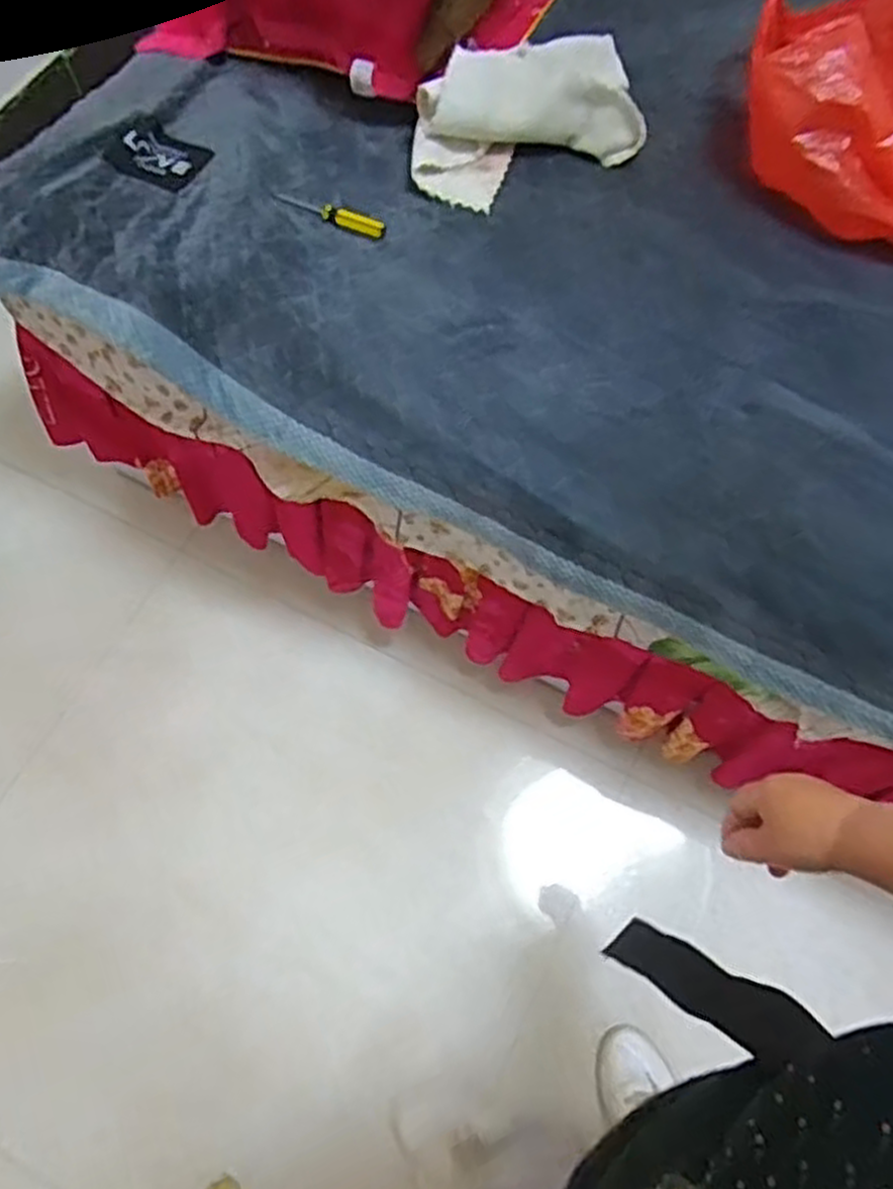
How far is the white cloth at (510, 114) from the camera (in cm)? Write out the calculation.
Edges: (414, 130), (647, 130)
Physical span across the view ~ 27.1 cm
Span in the image = 647 - 414 = 233 px
Focal length ~ 810 px
Distance = focal length * physical span / span in the image = 810 * 27.1 / 233 = 94.2 cm
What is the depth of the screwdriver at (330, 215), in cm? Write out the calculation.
Edges: (278, 194), (385, 234)
Physical span across the view ~ 13.1 cm
Span in the image = sqrt((385 - 278)**2 + (234 - 194)**2) = 114 px
Distance = focal length * physical span / span in the image = 810 * 13.1 / 114 = 93.1 cm
